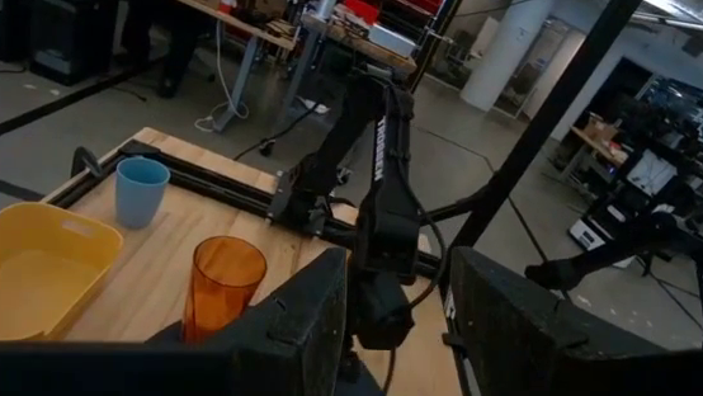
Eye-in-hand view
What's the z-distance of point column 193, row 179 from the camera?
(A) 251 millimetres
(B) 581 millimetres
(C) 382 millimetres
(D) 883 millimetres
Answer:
D
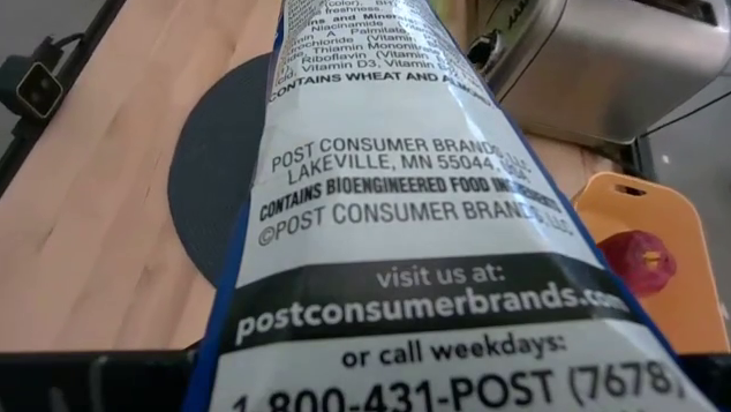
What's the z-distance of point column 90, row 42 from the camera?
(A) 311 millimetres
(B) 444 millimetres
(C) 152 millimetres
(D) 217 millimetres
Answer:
B
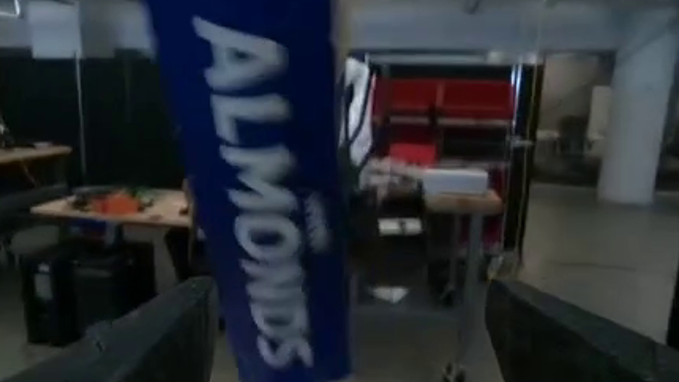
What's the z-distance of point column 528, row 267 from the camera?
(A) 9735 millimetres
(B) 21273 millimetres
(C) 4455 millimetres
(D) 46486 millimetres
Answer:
C
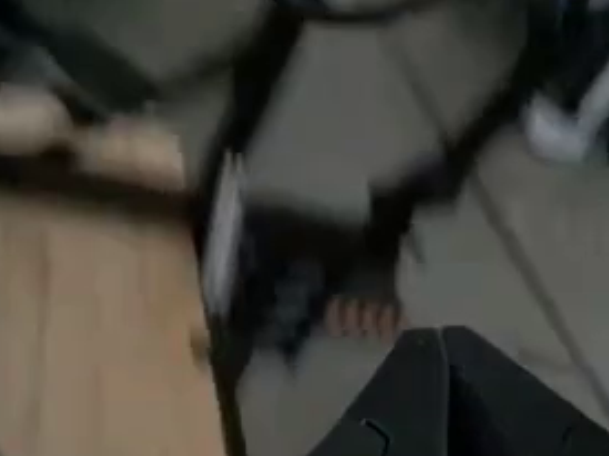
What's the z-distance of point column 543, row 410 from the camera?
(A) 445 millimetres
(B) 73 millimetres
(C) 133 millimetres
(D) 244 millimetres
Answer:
B
